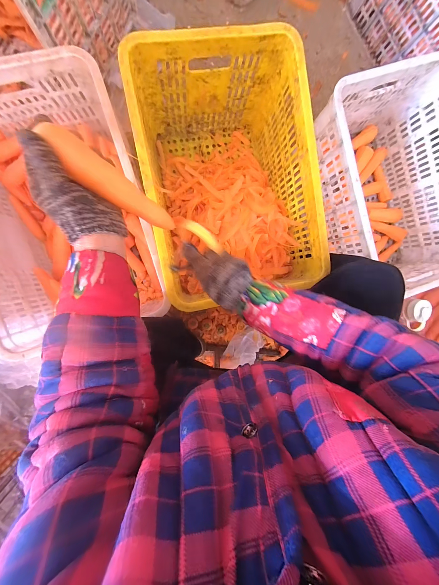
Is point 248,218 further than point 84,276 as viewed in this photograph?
Yes

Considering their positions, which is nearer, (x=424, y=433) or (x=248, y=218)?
(x=424, y=433)

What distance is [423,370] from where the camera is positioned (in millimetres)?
204

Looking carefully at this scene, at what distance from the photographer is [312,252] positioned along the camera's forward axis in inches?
20.36

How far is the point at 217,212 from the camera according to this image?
57.7cm

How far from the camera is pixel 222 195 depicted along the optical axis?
0.593 meters

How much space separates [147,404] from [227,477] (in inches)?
5.33

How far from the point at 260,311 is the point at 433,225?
74.7 cm

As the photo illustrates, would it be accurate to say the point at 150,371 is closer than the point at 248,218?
Yes

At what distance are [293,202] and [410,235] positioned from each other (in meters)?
0.527

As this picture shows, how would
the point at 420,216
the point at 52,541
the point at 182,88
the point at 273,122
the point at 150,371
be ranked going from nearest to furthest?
the point at 52,541 → the point at 150,371 → the point at 182,88 → the point at 273,122 → the point at 420,216

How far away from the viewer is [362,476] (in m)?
0.138

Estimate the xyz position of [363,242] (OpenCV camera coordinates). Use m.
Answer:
(0.353, -0.122, 0.537)

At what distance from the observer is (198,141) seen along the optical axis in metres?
0.696

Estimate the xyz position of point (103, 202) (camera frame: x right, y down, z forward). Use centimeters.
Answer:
(-13.6, -10.6, 25.8)

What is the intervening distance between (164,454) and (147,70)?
0.669m

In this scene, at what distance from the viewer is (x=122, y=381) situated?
244 mm

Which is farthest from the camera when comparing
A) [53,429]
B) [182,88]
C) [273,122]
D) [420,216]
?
[420,216]

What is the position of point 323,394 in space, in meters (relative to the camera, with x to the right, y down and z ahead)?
(0.096, 0.093, 0.201)

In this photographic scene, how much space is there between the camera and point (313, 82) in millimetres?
735

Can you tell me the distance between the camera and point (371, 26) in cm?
70.0

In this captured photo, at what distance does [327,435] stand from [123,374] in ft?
0.672

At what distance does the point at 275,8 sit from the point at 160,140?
569mm
